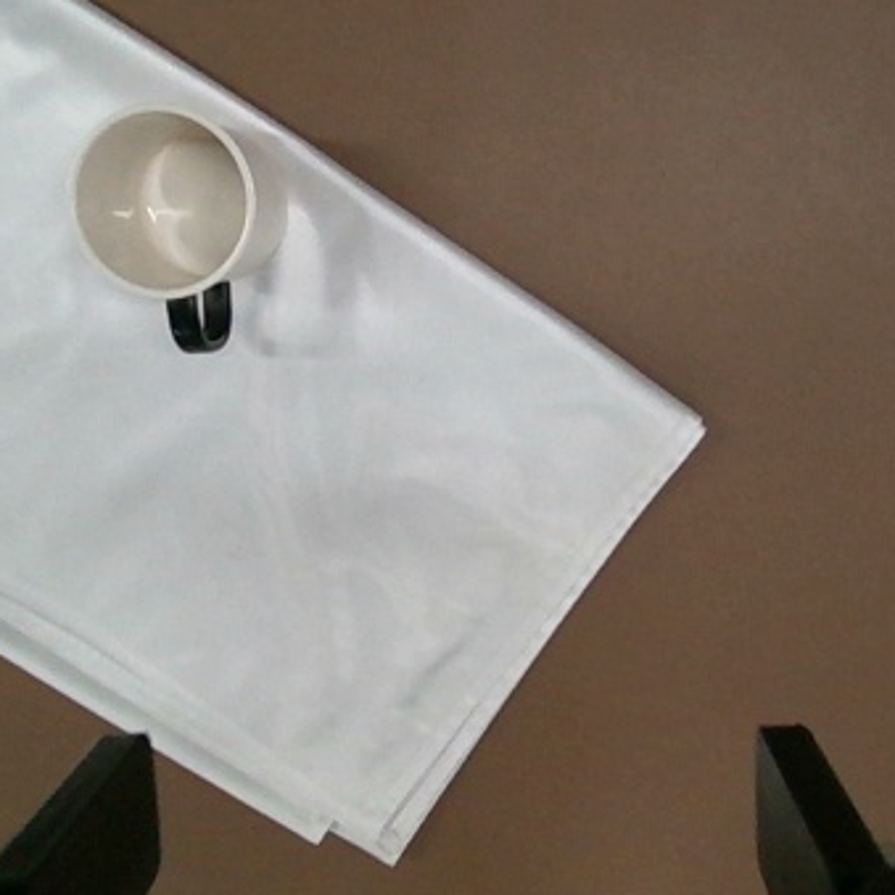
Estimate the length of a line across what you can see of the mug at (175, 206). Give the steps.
Actual size ≈ 10.6 cm
Opposite edges: (99, 130), (243, 273)
Size in pixels = √((243 − 99)² + (273 − 130)²) = 203 px
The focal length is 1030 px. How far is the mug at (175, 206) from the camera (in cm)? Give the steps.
Distance from the camera = focal length × actual size ÷ size in pixels = 1030 × 10.6 ÷ 203 = 53.8 cm
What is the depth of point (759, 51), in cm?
55.7
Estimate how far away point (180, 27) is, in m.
0.563
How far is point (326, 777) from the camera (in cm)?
61.3
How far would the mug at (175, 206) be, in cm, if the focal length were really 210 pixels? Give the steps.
Distance from the camera = focal length × actual size ÷ size in pixels = 210 × 10.6 ÷ 203 = 11.0 cm
